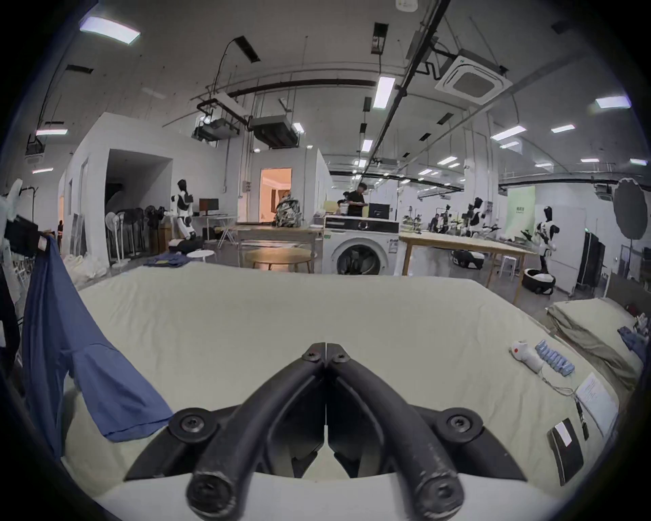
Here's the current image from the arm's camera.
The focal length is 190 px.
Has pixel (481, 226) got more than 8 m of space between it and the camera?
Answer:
no
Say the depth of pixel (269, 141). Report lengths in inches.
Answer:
202.9 in
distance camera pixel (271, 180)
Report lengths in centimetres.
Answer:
649.8 cm
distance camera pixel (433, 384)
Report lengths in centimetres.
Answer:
30.6 cm
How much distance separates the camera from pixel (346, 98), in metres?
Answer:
5.309 m
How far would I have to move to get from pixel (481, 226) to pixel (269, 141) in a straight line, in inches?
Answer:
245.9 in
